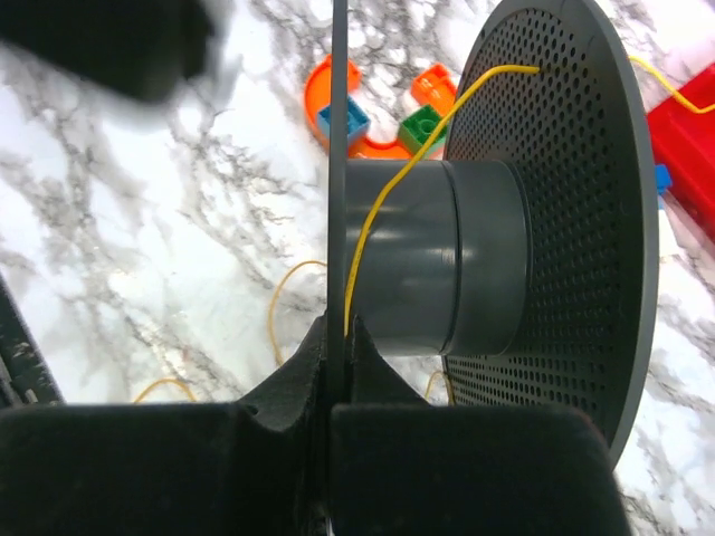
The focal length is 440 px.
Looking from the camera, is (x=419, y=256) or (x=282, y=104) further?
(x=282, y=104)

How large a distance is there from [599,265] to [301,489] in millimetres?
89

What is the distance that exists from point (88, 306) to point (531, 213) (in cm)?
33.4

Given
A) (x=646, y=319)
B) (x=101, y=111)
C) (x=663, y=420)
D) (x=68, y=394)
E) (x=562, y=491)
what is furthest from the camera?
(x=101, y=111)

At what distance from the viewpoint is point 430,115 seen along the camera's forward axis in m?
0.36

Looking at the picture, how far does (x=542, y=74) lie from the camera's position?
0.14 m

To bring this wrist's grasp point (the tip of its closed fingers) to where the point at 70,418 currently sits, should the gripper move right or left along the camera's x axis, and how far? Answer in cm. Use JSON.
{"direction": "left", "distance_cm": 1.6}

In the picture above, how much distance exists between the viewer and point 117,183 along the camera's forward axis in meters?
0.36

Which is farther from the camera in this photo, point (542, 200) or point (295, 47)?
point (295, 47)

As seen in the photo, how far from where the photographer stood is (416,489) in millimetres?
30

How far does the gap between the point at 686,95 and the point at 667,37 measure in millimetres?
132

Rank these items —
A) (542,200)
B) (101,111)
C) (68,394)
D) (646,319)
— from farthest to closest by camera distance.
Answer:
1. (101,111)
2. (68,394)
3. (542,200)
4. (646,319)

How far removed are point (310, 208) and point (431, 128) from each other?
119 mm

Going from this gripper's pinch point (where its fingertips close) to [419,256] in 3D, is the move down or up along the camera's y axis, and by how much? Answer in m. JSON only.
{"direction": "up", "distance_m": 0.024}

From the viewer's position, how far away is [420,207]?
15.3cm

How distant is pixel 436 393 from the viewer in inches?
13.50

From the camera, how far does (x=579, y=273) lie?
0.383 feet

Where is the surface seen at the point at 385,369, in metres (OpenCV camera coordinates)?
(0.006, 0.022, 0.099)

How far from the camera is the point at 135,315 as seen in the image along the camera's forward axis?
339mm

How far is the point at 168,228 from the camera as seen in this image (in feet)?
1.17

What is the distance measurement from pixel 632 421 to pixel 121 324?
344mm

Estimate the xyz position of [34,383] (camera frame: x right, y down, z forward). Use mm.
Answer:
(-246, 85, 326)

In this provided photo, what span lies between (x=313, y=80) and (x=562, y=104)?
302 mm

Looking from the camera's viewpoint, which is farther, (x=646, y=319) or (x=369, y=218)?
(x=369, y=218)

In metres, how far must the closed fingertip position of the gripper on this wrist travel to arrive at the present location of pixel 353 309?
0.008

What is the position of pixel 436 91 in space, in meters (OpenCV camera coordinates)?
(0.067, -0.160, 0.389)

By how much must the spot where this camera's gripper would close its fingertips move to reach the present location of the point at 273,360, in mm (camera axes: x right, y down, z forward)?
(-61, 50, 190)
